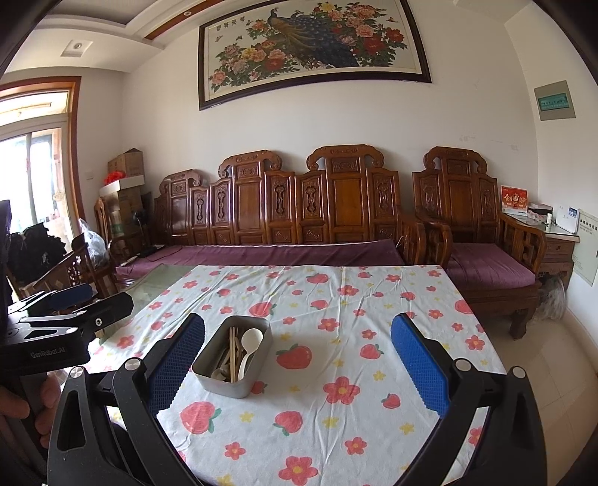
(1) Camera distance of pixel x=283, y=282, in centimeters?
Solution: 82.0 centimeters, roughly.
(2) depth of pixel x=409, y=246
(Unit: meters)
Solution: It's about 1.075 meters away.
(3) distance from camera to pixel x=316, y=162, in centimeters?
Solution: Somewhere near 147.8 centimeters.
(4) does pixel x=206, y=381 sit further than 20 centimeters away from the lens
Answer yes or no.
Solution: yes
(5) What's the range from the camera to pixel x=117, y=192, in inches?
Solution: The camera is 60.7 inches from pixel x=117, y=192.
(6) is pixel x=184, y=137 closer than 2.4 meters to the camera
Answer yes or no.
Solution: yes
